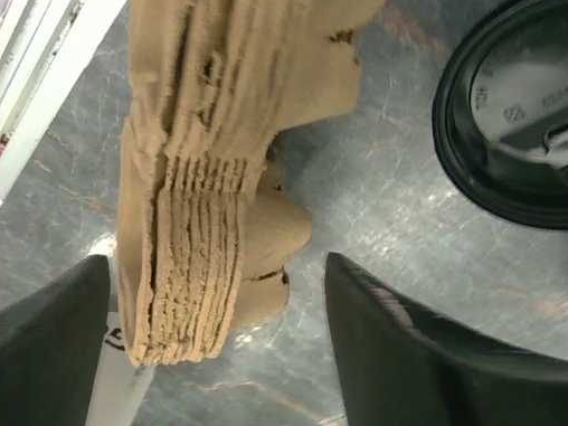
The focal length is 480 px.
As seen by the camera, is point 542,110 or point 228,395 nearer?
point 542,110

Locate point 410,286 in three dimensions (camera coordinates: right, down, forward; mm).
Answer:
(69, 41, 281)

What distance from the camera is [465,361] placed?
7.6 centimetres

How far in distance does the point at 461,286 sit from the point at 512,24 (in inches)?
5.49

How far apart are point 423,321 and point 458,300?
7.64 inches

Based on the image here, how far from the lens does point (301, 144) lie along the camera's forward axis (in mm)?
255

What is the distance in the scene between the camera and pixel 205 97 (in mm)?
143

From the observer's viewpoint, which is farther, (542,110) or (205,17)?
(542,110)

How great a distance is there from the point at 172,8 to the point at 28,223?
0.868 ft

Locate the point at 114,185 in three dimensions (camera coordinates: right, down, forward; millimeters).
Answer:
(-107, -18, 295)

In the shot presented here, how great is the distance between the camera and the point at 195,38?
130 mm

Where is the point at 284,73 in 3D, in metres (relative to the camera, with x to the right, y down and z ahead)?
(0.000, -0.042, 0.147)

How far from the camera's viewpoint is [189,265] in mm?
182

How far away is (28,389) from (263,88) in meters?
0.103

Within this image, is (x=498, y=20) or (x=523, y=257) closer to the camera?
(x=498, y=20)

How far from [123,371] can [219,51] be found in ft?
0.821

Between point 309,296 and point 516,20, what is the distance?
0.181 meters

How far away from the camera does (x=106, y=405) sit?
297mm

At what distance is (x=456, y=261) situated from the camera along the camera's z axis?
0.874ft

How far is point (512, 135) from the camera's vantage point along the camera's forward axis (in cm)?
21.1

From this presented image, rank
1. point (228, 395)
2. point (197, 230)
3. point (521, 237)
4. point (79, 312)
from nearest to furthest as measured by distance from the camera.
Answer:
point (79, 312), point (197, 230), point (521, 237), point (228, 395)

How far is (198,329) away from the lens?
0.653 ft

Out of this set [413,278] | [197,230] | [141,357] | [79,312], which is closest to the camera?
[79,312]
